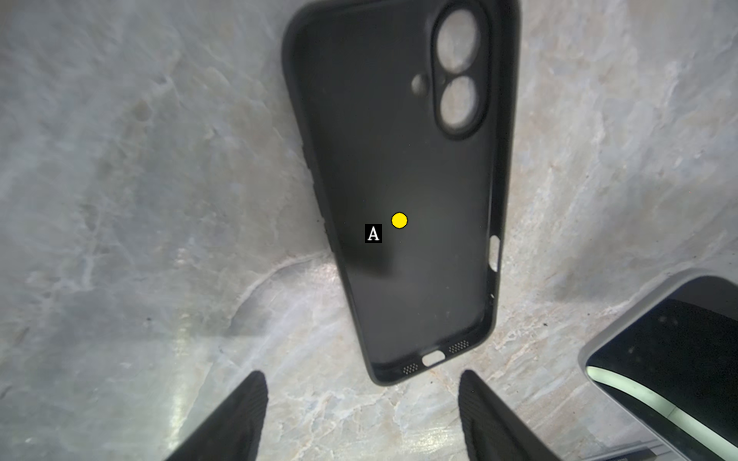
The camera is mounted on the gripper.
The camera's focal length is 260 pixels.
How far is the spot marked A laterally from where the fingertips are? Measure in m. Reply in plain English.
Probably 0.017 meters to the right.
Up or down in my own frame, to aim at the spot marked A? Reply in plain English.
The answer is up.
